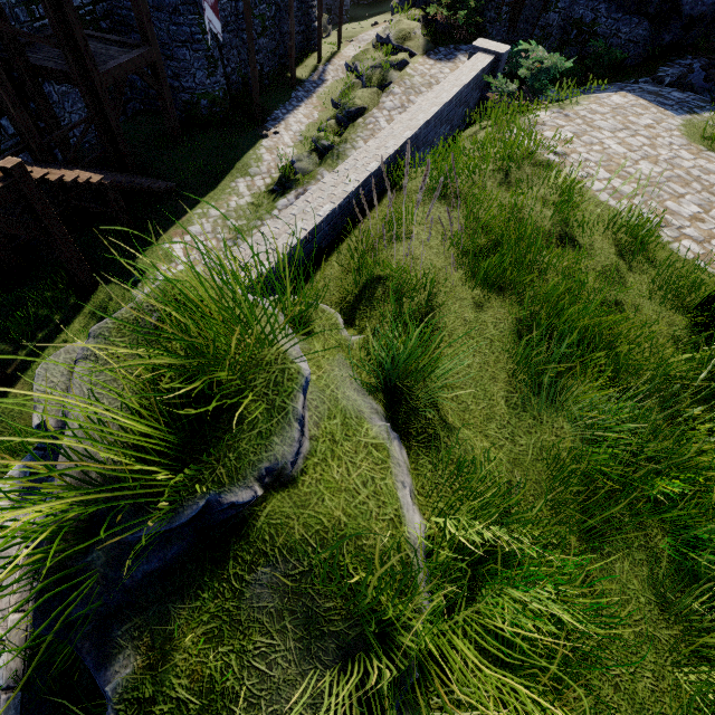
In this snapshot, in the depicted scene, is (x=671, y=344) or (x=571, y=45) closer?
(x=671, y=344)

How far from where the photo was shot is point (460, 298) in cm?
405

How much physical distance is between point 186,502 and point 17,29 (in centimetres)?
1224

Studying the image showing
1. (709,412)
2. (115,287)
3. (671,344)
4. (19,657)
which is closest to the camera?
(19,657)

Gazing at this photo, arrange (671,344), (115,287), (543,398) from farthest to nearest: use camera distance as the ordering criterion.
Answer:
1. (115,287)
2. (671,344)
3. (543,398)

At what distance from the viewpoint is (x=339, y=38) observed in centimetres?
2228

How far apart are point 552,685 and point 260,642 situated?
166cm

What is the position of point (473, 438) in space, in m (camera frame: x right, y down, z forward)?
(0.97, 0.68, 2.99)

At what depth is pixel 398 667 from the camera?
171 centimetres

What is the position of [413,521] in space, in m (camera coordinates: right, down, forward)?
(0.36, 1.06, 2.30)

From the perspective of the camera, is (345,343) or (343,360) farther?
(345,343)

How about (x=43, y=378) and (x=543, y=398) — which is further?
(x=543, y=398)

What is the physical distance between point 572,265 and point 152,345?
4853 millimetres

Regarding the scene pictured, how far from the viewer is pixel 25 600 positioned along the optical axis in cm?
160

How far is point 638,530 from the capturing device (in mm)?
2729

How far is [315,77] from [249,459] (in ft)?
77.8

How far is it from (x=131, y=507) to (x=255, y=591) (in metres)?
0.76

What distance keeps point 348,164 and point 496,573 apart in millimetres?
5659

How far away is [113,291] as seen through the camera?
9.28 meters

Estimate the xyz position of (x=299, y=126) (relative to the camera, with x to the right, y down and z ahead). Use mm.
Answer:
(-2531, -10149, 15727)

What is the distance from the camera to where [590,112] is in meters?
8.24

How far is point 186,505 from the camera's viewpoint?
179 centimetres

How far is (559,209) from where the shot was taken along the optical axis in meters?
5.46
